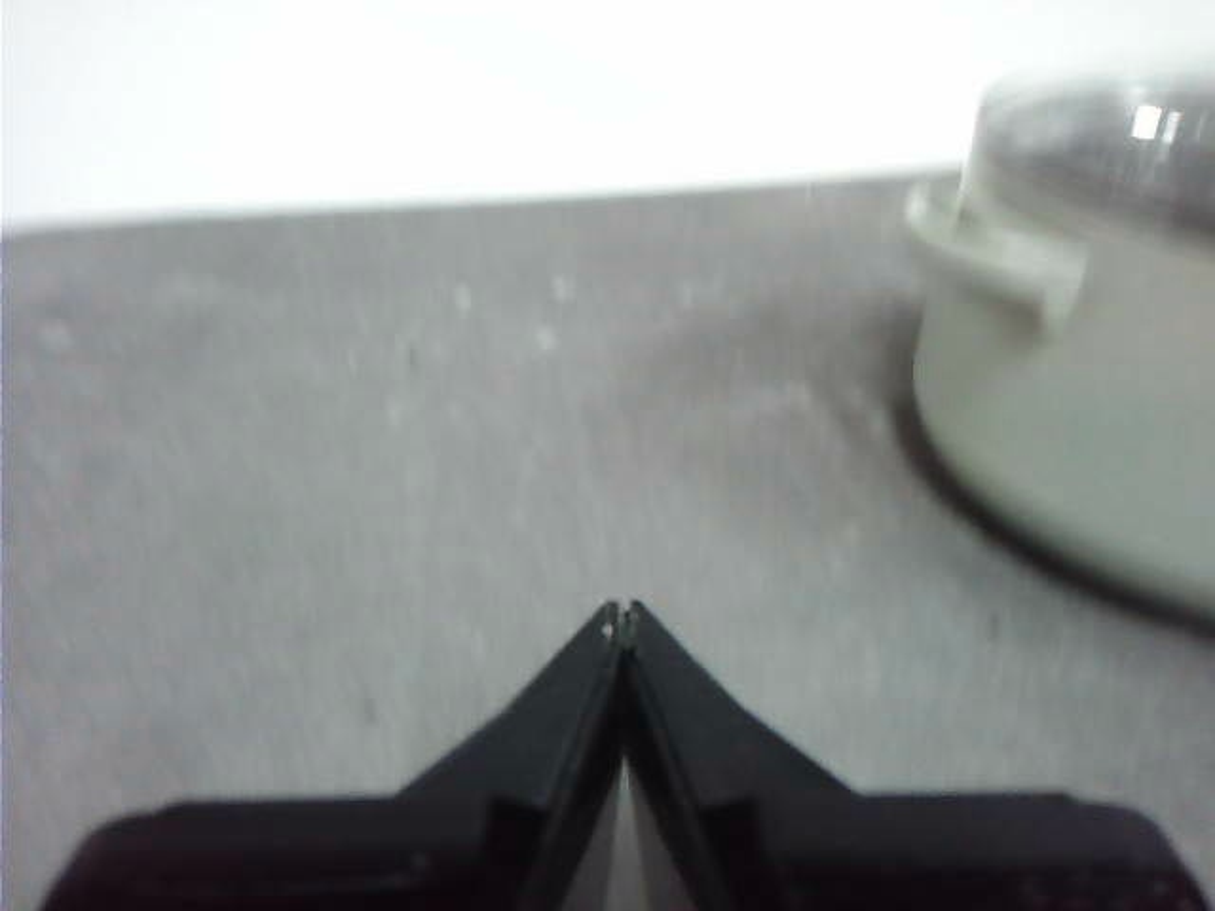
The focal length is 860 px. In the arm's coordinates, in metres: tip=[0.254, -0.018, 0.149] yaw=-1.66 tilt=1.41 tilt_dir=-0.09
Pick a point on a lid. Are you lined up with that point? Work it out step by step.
Lid: at (1124, 147)
Going straight down, the gripper lands: below the picture
Offset right in the picture ≈ 0.230 m
Offset up in the picture ≈ 0.313 m
Picture right, in the arm's axes = (cos(yaw), sin(yaw)) = (cos(-1.66), sin(-1.66)) = (-0.089, -0.996)
Picture up, in the arm's axes = (-sin(yaw), cos(yaw)) = (0.996, -0.089)
Move = offset right × picture right + offset up × picture up = 0.230 × (-0.089, -0.996) + 0.313 × (0.996, -0.089) = (0.291, -0.257) m
New position = tip + move = (0.254, -0.018) + (0.291, -0.257) = (0.545, -0.275) m
Distance to move = √(0.291² + (-0.257)²) = 0.388 m
Lined up (within 0.02 m)? 0.388 ≥ 0.02, so no
